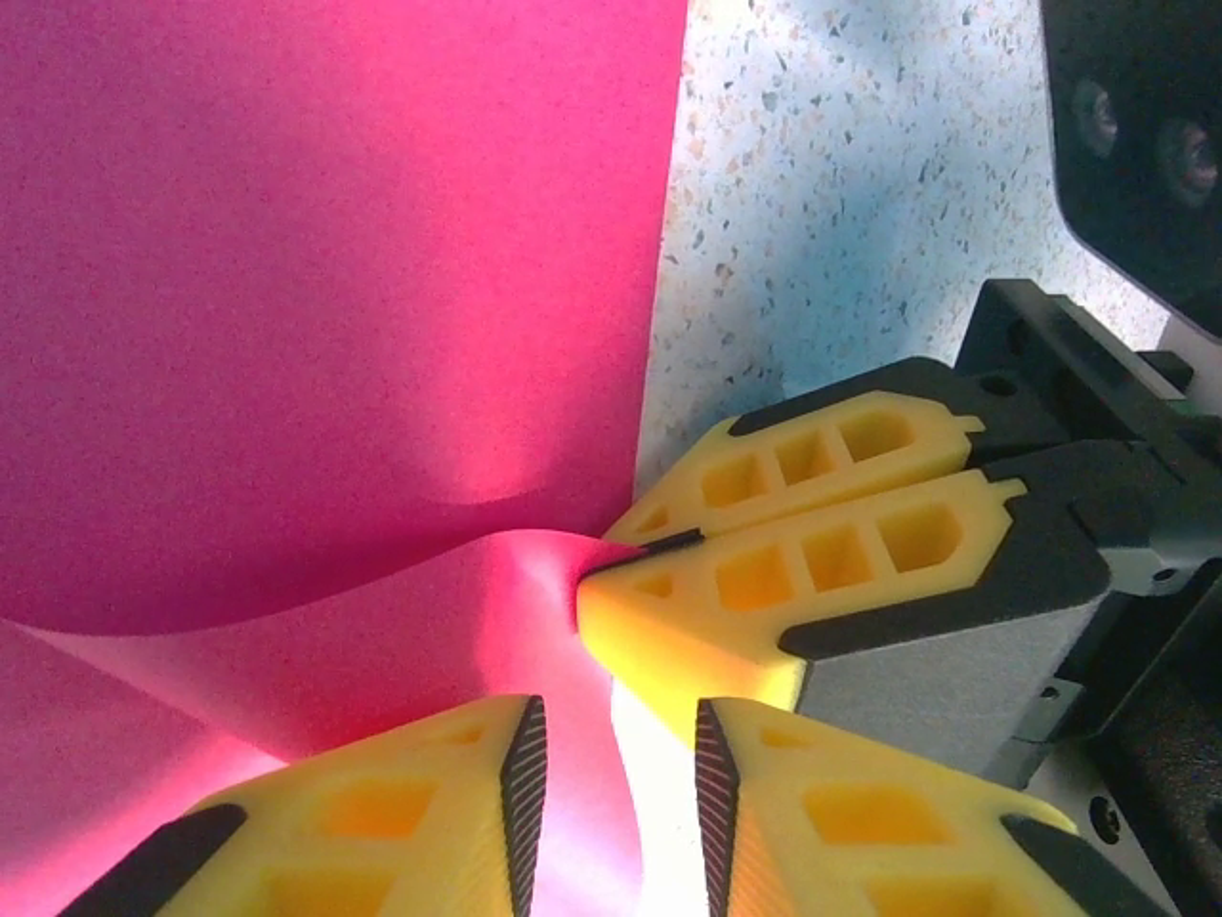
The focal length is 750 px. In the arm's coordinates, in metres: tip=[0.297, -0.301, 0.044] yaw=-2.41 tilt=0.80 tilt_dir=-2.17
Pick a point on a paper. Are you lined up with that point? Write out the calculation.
Paper: pixel (327, 287)
Going straight down, the gripper lands at: (488, 643)
Offset right in the picture ≈ -0.017 m
Offset up in the picture ≈ 0.054 m
Picture right, in the arm's axes = (cos(yaw), sin(yaw)) = (cos(-2.41), sin(-2.41)) = (-0.744, -0.668)
Picture up, in the arm's axes = (-sin(yaw), cos(yaw)) = (0.668, -0.744)
Move = offset right * picture right + offset up * picture up = -0.017 * (-0.744, -0.668) + 0.054 * (0.668, -0.744) = (0.049, -0.029) m
Goal = tip + move = (0.297, -0.301) + (0.049, -0.029) = (0.346, -0.330) m
Length of the move = sqrt(0.049^2 + (-0.029)^2) = 0.057 m
Lined up (within 0.02 m)? 0.057 >= 0.02, so no
